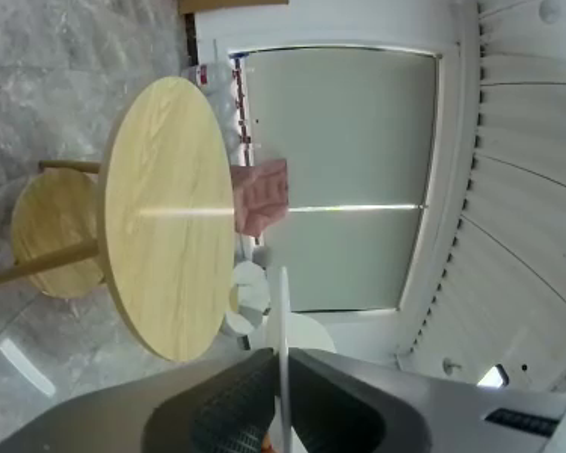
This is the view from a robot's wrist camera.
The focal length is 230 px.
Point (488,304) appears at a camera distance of 176.8 centimeters.
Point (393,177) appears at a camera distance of 242.6 centimeters.
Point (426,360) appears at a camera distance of 277.5 centimeters.
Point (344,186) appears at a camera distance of 247.9 centimeters.
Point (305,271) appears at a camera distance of 294.0 centimeters.
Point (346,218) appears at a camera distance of 263.4 centimeters.
